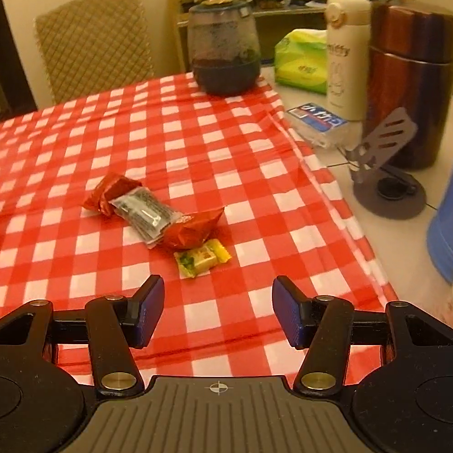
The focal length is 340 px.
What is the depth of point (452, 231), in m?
0.244
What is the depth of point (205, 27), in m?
0.513
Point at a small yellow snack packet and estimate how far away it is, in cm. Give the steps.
Position in the image: (197, 261)
Edge pixels: (178, 267), (226, 249)
Span in pixels = √((226 − 178)² + (267 − 249)²) = 51 px
Physical span ≈ 4.6 cm
Depth = focal length × physical span / span in pixels = 340 × 4.6 / 51 = 30.7 cm
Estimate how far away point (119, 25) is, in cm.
109.7
